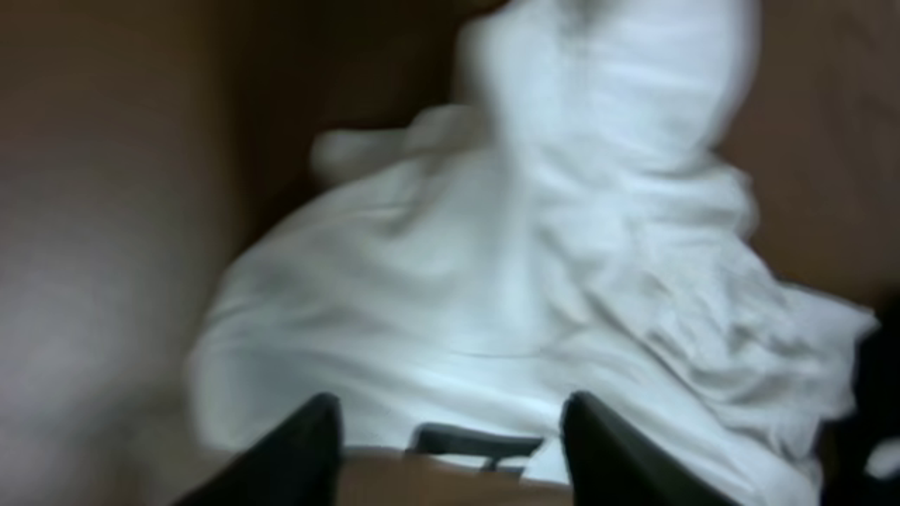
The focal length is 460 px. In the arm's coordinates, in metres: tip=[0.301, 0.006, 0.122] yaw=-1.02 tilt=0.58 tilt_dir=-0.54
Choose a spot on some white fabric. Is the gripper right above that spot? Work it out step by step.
White fabric: at (629, 300)
Spot straight below the gripper: (305, 276)
Gap right in the picture ≈ 0.202 m
Gap up in the picture ≈ -0.036 m
Picture right, in the arm's axes = (cos(yaw), sin(yaw)) = (cos(-1.02), sin(-1.02)) = (0.523, -0.852)
Picture up, in the arm's axes = (-sin(yaw), cos(yaw)) = (0.852, 0.523)
Move = gap right × picture right + gap up × picture up = 0.202 × (0.523, -0.852) + (-0.036) × (0.852, 0.523) = (0.075, -0.191) m
Goal = tip + move = (0.301, 0.006) + (0.075, -0.191) = (0.376, -0.185) m
Distance to move = √(0.075² + (-0.191)²) = 0.205 m
Lined up (within 0.02 m)? 0.205 ≥ 0.02, so no
